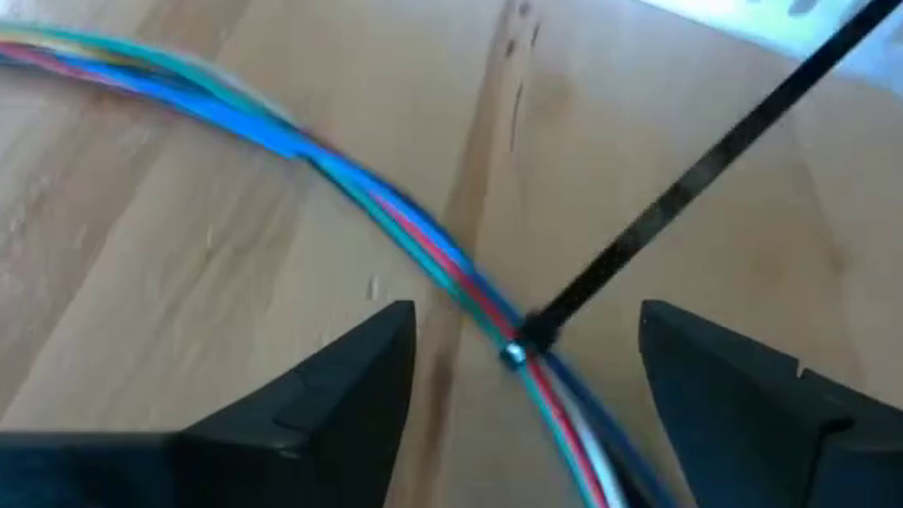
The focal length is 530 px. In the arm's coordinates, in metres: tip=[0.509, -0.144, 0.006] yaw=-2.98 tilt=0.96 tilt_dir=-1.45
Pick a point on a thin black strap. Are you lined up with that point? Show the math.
Thin black strap: pixel (544, 324)
Going straight down, the gripper lands at: (520, 342)
Error right in the picture ≈ 0.005 m
Error up in the picture ≈ 0.004 m
Picture right, in the arm's axes = (cos(yaw), sin(yaw)) = (cos(-2.98), sin(-2.98)) = (-0.987, -0.161)
Picture up, in the arm's axes = (-sin(yaw), cos(yaw)) = (0.161, -0.987)
Move = error right × picture right + error up × picture up = 0.005 × (-0.987, -0.161) + 0.004 × (0.161, -0.987) = (-0.004, -0.005) m
Target = tip + move = (0.509, -0.144) + (-0.004, -0.005) = (0.505, -0.149) m
Distance to move = √((-0.004)² + (-0.005)²) = 0.006 m
Lined up (within 0.02 m)? 0.006 < 0.02, so yes
